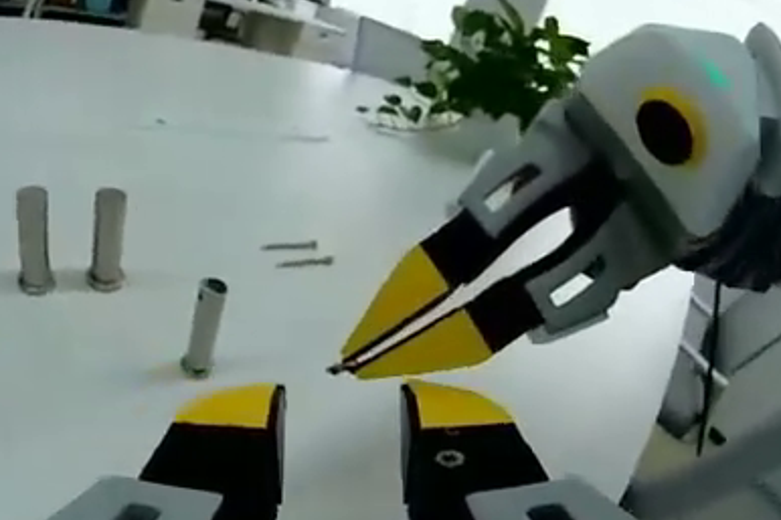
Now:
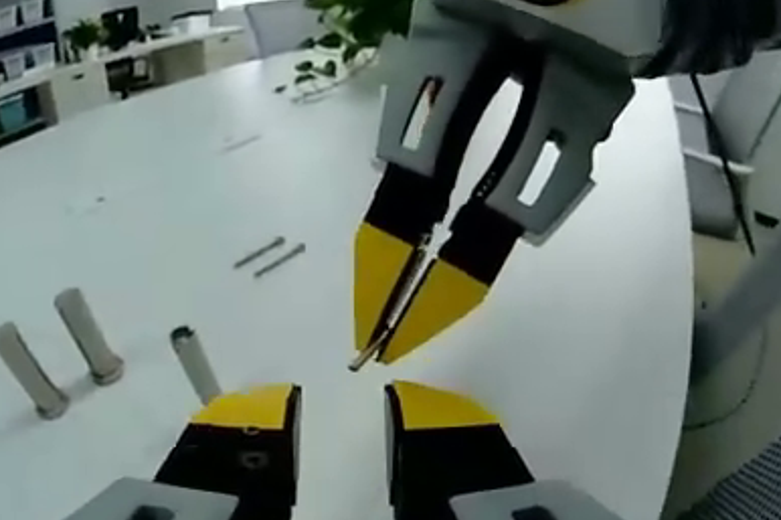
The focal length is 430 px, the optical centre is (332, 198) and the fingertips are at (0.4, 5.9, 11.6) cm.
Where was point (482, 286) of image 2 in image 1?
[487, 350]
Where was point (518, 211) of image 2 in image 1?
[545, 305]
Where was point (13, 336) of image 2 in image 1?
[40, 203]
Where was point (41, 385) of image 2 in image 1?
[39, 260]
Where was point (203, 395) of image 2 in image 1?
[194, 352]
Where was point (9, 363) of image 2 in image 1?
[21, 224]
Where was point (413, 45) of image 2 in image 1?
[531, 133]
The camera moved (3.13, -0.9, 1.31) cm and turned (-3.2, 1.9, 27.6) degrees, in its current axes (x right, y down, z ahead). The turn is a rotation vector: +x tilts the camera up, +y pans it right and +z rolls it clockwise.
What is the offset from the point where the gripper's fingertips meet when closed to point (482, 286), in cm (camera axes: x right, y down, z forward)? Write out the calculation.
Match in image 1: (487, 350)
Lens distortion: too large to triangulate
Depth ≈ 13.1 cm
Right of the camera ≈ 4.8 cm
Down from the camera ≈ 2.9 cm
Offset = (right, down, depth) − fingertips = (4.8, 2.9, 13.1) − (0.4, 5.9, 11.6) = (4.4, -3.0, 1.5) cm
Between the fingers? no
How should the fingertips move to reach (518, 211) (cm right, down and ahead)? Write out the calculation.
Match in image 1: (545, 305)
Lens distortion: too large to triangulate
Depth ≈ 12.9 cm
Right of the camera ≈ 6.0 cm
Down from the camera ≈ 0.4 cm
Offset = (right, down, depth) − fingertips = (6.0, 0.4, 12.9) − (0.4, 5.9, 11.6) = (5.6, -5.5, 1.3) cm
Between the fingers? no
